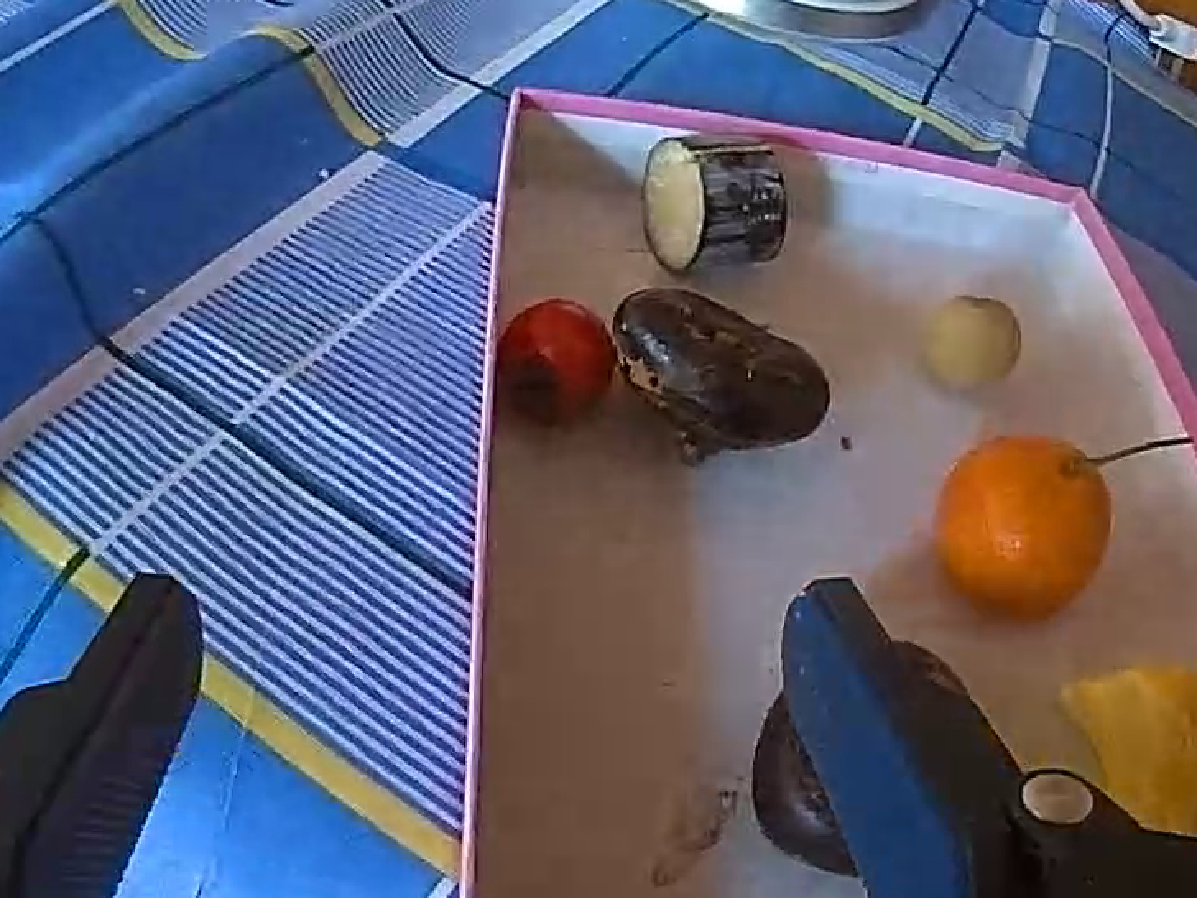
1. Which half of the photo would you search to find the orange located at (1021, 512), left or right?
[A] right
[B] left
A
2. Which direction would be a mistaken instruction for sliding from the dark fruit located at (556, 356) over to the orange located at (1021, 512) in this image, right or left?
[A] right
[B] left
B
